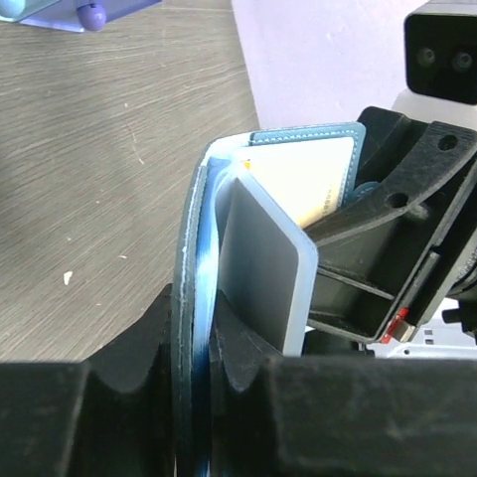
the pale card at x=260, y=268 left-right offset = Right by 2 centimetres
